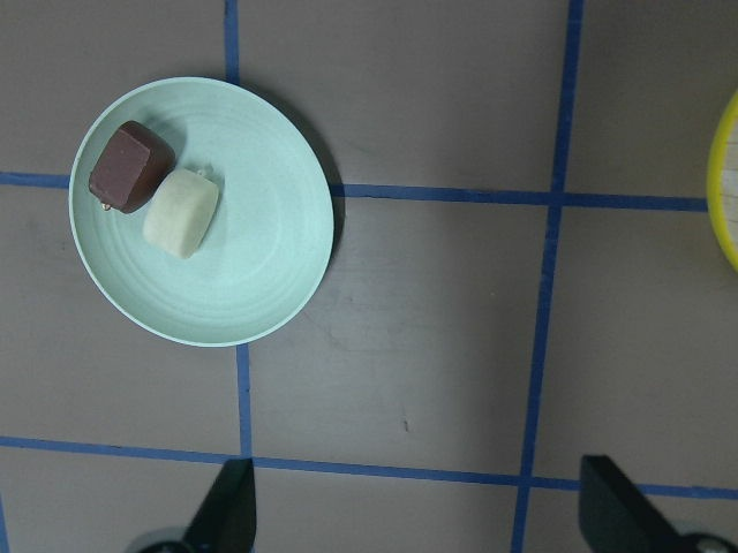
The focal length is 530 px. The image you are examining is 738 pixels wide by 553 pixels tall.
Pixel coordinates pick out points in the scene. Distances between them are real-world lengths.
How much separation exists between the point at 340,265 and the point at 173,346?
0.525 ft

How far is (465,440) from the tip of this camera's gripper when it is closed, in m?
0.31

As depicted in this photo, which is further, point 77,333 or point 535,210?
point 77,333

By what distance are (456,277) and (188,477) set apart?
0.30 meters

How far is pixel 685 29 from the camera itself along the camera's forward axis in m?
0.36

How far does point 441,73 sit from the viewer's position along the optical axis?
0.38 meters

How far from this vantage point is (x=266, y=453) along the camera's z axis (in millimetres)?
467

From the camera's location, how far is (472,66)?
0.38m

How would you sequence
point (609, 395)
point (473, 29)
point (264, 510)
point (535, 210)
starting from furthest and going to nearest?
point (264, 510) → point (609, 395) → point (535, 210) → point (473, 29)

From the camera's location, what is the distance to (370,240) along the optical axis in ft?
1.36

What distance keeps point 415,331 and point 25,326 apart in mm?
332

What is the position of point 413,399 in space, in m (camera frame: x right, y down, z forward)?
(0.033, 0.103, 0.445)

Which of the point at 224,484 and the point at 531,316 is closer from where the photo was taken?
the point at 224,484

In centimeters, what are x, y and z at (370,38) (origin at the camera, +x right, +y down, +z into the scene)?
(-0.2, -16.9, 38.0)

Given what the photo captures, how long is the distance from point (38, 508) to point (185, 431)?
0.17 meters

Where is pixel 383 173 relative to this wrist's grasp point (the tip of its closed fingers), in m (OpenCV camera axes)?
(-0.005, -0.136, 0.242)

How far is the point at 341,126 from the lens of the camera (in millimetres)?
397

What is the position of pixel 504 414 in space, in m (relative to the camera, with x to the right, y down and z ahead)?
(0.108, 0.115, 0.442)

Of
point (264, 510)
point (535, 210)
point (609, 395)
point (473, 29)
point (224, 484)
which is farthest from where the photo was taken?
point (264, 510)

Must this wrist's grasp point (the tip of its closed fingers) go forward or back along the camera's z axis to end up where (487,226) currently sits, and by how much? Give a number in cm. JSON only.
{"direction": "forward", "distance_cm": 24.6}

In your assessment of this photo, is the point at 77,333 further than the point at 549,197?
Yes

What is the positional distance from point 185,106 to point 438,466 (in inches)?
13.95

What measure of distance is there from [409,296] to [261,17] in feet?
0.77

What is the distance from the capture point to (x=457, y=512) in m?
0.47

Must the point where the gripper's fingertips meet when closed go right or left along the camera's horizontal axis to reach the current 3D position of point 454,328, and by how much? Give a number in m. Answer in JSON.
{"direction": "right", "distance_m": 0.053}

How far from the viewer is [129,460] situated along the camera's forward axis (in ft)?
1.57

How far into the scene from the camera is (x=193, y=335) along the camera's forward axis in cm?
42.2
